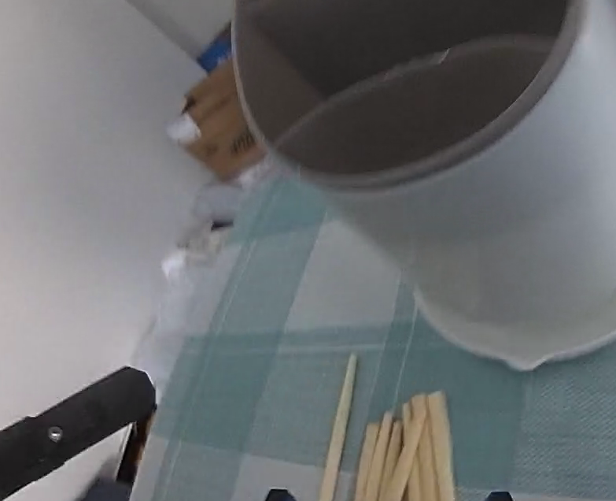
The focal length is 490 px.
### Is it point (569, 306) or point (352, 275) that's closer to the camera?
Point (569, 306)

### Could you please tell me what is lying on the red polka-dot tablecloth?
The tablecloth is actually teal and white checked; light wooden sticks lie on it.

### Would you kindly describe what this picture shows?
A tilted, close-up view shows a pale container with a divider inside, standing on a checked cloth near several light wooden sticks, with a cardboard box and other items blurred in the background.

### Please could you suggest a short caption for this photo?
Wooden sticks beside a divided container

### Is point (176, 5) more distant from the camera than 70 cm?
Yes

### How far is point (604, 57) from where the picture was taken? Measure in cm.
8.7 cm

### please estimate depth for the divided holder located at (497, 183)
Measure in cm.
10.0 cm

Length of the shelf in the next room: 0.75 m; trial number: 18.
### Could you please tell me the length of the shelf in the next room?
0.75 m

